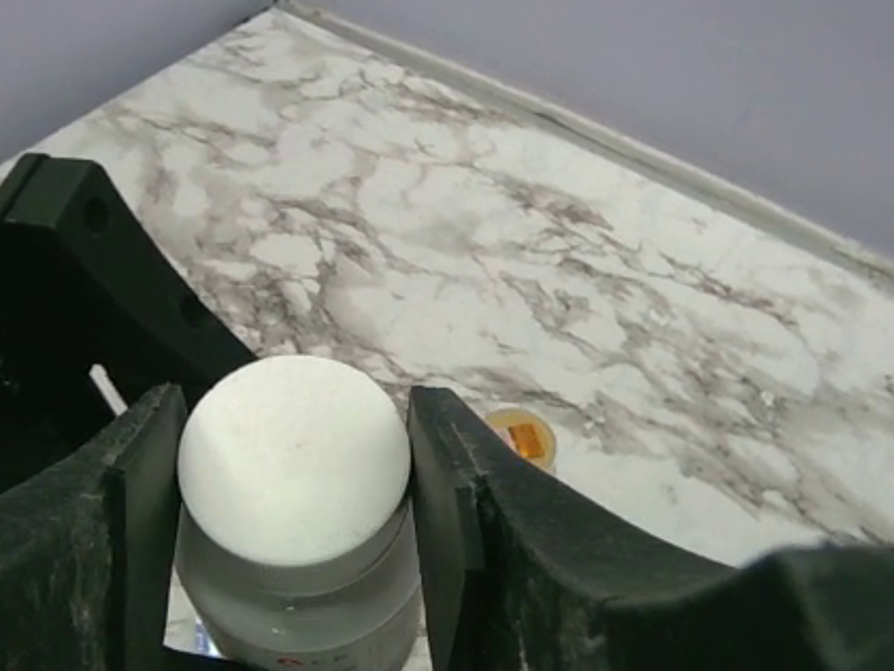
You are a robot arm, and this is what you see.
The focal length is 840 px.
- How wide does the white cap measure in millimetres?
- 37 mm
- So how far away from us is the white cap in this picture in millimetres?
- 137 mm
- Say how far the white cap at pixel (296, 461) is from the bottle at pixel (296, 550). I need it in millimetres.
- 15 mm
